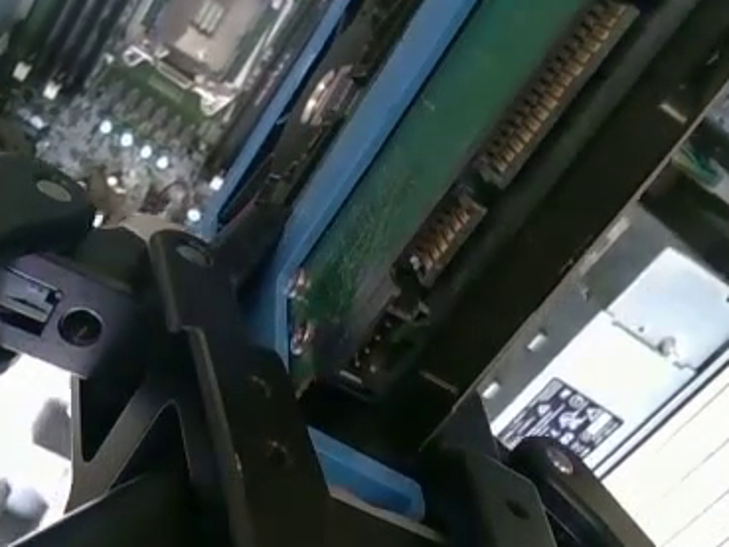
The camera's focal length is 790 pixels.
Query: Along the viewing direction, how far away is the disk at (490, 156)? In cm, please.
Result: ~10.7 centimeters.
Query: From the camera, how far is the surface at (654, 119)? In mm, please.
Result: ~102 millimeters.
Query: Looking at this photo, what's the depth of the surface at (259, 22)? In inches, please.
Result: ~18.9 inches.
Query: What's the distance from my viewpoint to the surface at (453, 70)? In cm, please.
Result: ~12.1 centimeters.
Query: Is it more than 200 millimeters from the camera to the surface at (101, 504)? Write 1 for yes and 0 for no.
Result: 0
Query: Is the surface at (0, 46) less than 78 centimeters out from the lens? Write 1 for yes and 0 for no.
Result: 1
